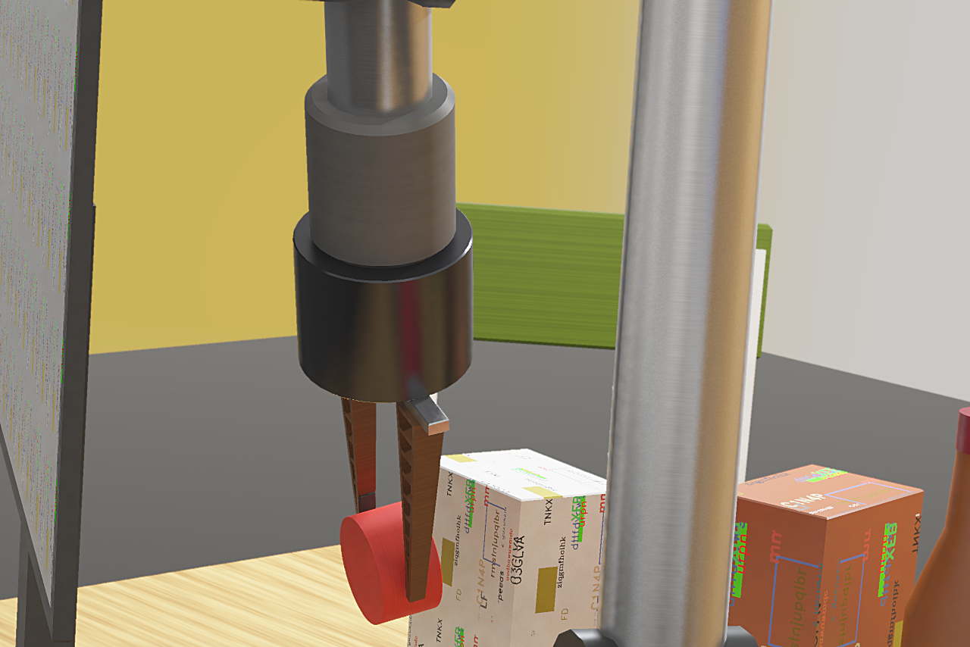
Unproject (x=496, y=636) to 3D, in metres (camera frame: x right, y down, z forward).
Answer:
(0.006, 0.151, 1.278)

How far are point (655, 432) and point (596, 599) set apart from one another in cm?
46.0

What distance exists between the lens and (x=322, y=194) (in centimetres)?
106.5

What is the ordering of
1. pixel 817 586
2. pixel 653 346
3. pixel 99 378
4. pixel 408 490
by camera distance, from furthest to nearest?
1. pixel 99 378
2. pixel 817 586
3. pixel 408 490
4. pixel 653 346

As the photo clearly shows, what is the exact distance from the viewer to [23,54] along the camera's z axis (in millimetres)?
1296

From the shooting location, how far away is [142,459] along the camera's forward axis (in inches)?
212.35

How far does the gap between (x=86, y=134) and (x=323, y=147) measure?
0.095 m

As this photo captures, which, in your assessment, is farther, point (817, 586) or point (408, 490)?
point (817, 586)

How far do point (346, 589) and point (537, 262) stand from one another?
1526 mm

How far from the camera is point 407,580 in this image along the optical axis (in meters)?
1.164

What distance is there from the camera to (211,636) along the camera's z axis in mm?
1548

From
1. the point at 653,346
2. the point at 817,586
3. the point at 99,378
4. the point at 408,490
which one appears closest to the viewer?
the point at 653,346

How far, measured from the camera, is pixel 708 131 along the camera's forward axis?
831 millimetres

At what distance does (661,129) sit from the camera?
32.87 inches

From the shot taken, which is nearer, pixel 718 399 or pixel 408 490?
pixel 718 399

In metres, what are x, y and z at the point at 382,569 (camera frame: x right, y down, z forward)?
(-0.045, 0.108, 1.166)

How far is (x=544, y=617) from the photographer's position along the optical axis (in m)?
1.278

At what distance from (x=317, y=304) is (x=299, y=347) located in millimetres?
37

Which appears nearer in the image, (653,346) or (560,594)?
(653,346)

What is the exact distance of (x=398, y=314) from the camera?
3.532 feet

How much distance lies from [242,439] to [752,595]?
444.2 cm

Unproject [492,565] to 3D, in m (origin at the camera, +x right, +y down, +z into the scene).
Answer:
(0.003, 0.117, 1.279)

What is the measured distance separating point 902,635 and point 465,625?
0.729 ft
